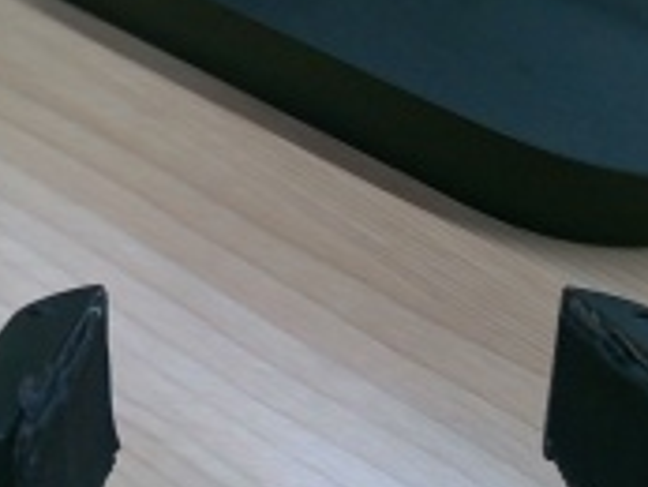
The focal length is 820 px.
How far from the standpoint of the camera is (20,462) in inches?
2.59

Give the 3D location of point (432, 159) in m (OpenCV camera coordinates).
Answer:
(0.027, -0.021, 0.210)

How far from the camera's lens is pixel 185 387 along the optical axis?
0.605 feet

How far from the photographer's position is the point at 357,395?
186 millimetres

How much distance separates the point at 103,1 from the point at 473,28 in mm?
110

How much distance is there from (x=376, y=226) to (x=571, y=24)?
0.094 m

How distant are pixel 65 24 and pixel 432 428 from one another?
16.2 cm

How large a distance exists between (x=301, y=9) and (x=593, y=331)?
18.2 centimetres

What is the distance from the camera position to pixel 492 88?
238 millimetres

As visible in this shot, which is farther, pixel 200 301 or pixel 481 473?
pixel 200 301

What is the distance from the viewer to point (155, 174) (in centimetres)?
21.7

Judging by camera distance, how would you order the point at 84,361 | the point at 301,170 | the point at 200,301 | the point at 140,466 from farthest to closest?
the point at 301,170 > the point at 200,301 > the point at 140,466 > the point at 84,361

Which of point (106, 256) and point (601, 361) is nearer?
point (601, 361)

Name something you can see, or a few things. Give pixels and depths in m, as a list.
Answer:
- tray (589,196): 0.196 m

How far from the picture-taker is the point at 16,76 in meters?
0.234

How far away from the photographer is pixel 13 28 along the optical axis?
24.5 cm

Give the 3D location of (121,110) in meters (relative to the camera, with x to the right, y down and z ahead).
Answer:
(-0.057, -0.037, 0.229)

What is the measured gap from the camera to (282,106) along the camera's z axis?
228 millimetres
